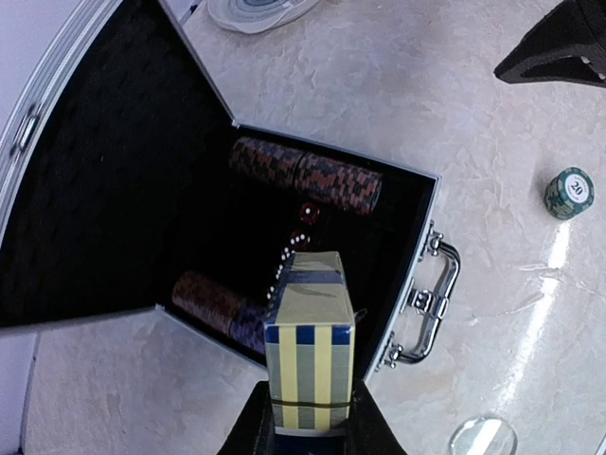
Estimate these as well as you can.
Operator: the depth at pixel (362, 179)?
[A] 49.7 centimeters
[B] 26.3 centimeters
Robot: [B] 26.3 centimeters
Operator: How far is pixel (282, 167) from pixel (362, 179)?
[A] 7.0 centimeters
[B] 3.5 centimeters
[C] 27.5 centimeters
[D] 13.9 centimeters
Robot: [A] 7.0 centimeters
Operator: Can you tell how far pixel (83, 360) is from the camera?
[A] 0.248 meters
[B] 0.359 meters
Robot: [B] 0.359 meters
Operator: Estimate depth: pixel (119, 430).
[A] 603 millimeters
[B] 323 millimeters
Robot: [B] 323 millimeters
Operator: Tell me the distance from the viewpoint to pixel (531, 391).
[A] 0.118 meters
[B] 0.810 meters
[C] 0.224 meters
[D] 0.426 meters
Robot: [C] 0.224 meters
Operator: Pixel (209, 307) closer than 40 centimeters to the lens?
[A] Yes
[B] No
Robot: [A] Yes
